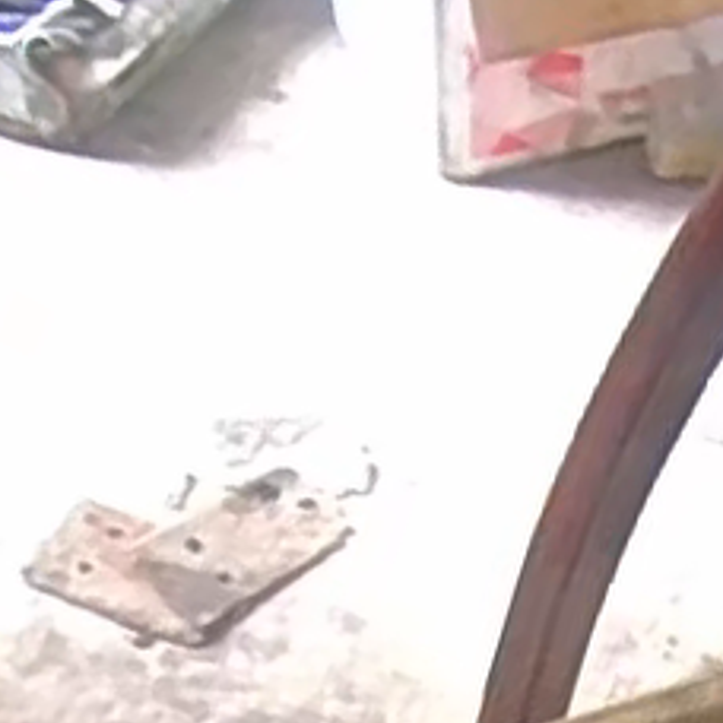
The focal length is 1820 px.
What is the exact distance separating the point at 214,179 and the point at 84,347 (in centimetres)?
19.4

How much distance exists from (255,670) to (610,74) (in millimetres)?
538

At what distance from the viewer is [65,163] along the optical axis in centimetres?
141.3

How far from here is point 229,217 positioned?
1365 millimetres

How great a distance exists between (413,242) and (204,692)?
410 millimetres

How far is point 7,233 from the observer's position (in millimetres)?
1378

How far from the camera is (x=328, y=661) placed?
1064 mm

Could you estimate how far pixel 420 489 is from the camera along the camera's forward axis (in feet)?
3.78

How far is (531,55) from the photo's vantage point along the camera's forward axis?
128.1cm

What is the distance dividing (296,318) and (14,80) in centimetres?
30.8

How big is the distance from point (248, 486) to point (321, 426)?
0.226 feet

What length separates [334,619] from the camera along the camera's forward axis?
1081mm

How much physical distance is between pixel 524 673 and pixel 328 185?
2.844 ft

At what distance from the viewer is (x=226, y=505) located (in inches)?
45.17

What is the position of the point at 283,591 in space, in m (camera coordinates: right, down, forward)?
(-0.047, 0.138, 1.101)

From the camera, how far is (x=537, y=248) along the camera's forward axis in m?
1.33

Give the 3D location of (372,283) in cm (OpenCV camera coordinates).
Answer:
(0.8, -5.5, 129.9)

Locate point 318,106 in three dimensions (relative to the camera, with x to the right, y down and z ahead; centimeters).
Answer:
(-3.4, -20.2, 143.1)
